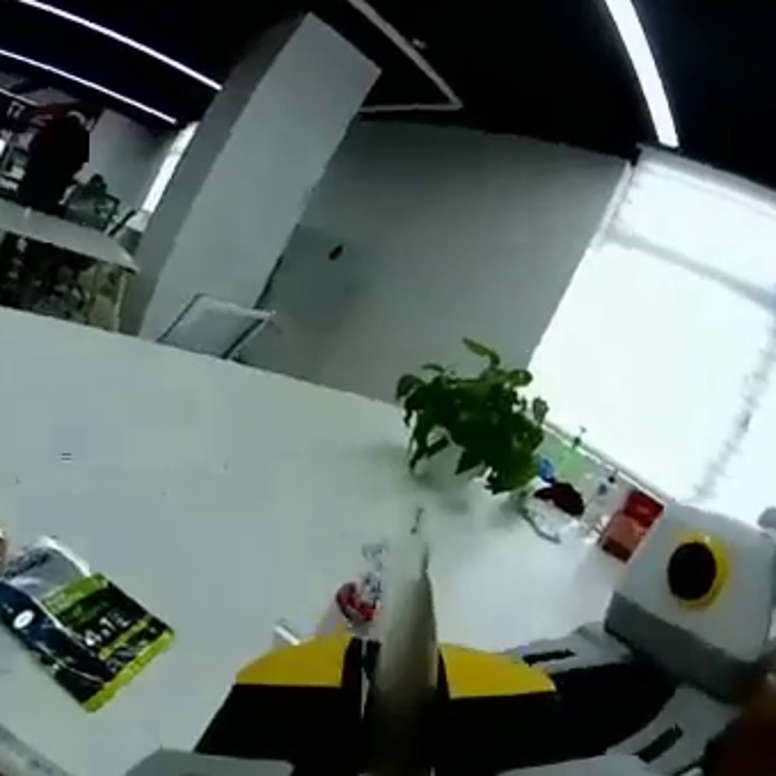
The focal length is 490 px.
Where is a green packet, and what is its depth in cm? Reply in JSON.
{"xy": [85, 630], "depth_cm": 30.3}
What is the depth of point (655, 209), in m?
2.281
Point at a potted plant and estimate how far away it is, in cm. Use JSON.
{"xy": [481, 413], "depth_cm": 104.5}
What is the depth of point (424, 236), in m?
3.128
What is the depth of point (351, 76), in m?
2.619
